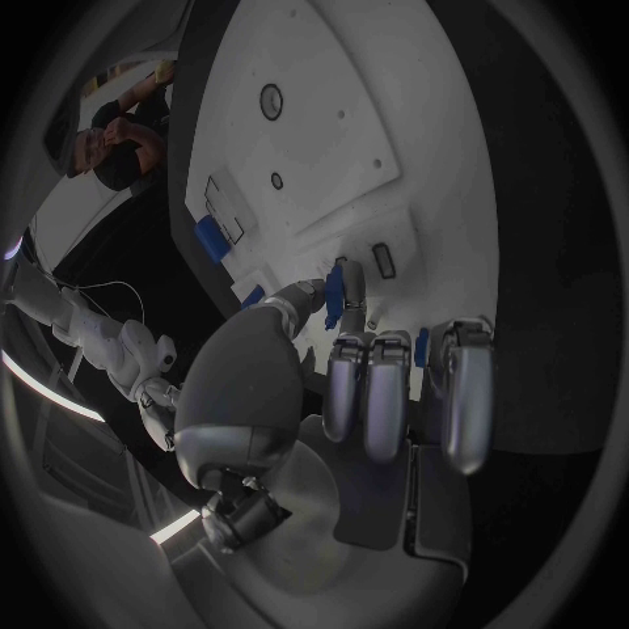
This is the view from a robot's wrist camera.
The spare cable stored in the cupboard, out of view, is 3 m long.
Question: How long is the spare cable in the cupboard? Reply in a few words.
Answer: 3 m long

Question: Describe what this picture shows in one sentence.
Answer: A robotic hand holds a small blue piece over a pale work surface, with another robot arm and a person off to the side.

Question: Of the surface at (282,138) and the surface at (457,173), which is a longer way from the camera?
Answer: the surface at (282,138)

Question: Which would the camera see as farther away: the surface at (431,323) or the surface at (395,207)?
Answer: the surface at (431,323)

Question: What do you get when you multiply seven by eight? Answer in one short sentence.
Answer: Seven times eight is fifty-six.

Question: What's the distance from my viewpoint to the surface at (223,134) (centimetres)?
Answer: 12.2 centimetres

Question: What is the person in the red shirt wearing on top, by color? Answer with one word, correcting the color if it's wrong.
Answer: Black

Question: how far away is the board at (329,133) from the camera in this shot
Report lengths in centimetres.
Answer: 8.0 centimetres

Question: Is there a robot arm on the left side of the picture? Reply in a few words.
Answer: Yes, there is one.

